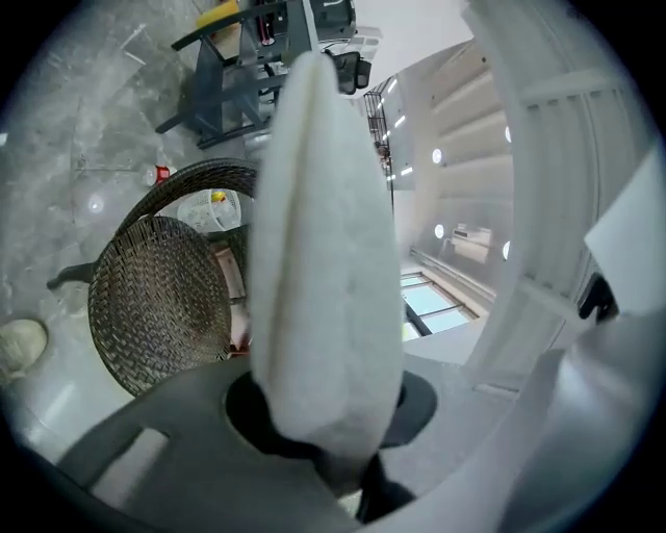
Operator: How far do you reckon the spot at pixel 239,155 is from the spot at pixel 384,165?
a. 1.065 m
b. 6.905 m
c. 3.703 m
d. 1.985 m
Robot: b
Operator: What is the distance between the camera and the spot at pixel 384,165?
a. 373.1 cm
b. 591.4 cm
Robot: b
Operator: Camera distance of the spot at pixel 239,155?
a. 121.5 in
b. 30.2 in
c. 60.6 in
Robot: b
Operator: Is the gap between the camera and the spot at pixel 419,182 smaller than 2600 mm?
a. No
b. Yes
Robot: a
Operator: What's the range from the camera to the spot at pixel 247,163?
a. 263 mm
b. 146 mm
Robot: a
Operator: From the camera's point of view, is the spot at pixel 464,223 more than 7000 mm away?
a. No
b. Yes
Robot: a
